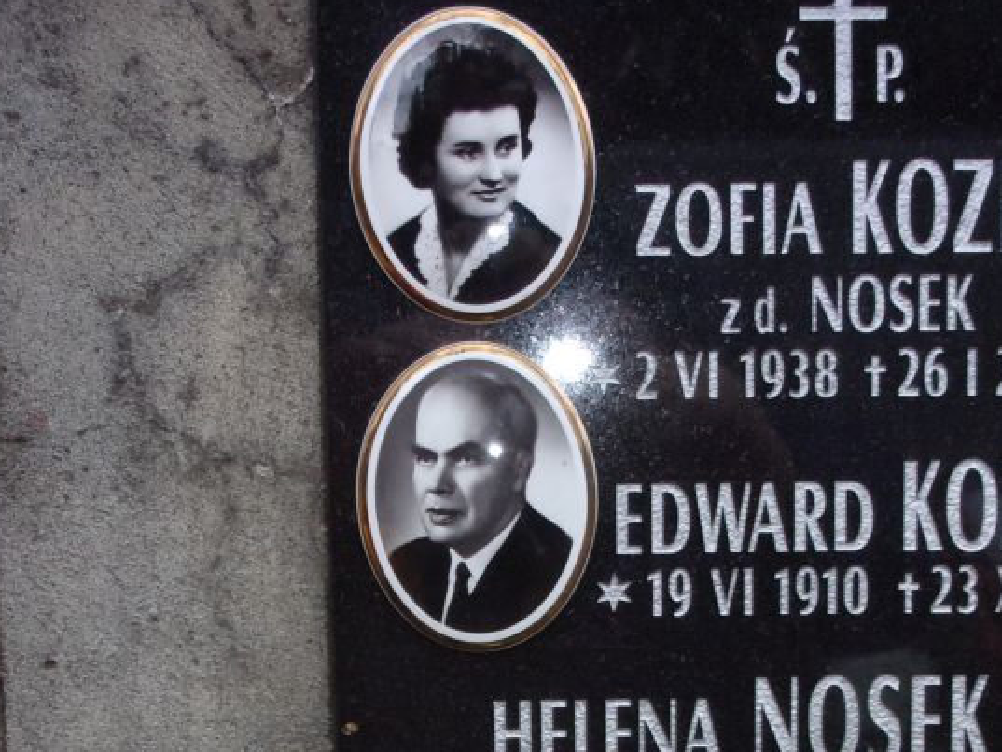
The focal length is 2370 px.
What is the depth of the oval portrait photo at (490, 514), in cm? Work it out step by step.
Endpoints: (475, 342), (475, 647)
Physical size ≈ 10.0 cm
Apparent size = 647 - 342 = 305 px
Distance from the camera = focal length · physical size / apparent size = 2370 · 10.0 / 305 = 77.7 cm
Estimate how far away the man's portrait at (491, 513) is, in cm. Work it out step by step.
Endpoints: (475, 342), (475, 647)
Physical size ≈ 10.0 cm
Apparent size = 647 - 342 = 305 px
Distance from the camera = focal length · physical size / apparent size = 2370 · 10.0 / 305 = 77.7 cm
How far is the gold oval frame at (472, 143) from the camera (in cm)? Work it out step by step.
Endpoints: (472, 6), (472, 319)
Physical size ≈ 10.1 cm
Apparent size = 319 - 6 = 313 px
Distance from the camera = focal length · physical size / apparent size = 2370 · 10.1 / 313 = 76.5 cm
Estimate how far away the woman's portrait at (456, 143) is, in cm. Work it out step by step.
Endpoints: (472, 6), (472, 319)
Physical size ≈ 10.1 cm
Apparent size = 319 - 6 = 313 px
Distance from the camera = focal length · physical size / apparent size = 2370 · 10.1 / 313 = 76.5 cm
